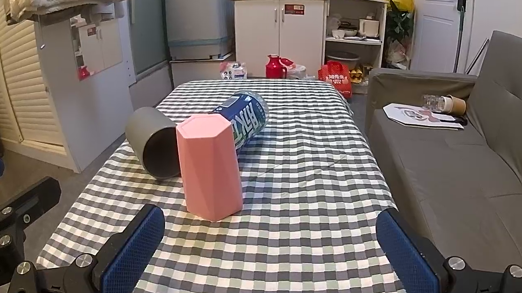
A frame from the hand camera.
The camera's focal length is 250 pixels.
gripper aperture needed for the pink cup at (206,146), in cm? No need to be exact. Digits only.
6

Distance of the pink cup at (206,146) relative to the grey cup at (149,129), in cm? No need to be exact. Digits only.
11

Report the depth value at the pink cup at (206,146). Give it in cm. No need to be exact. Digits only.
21

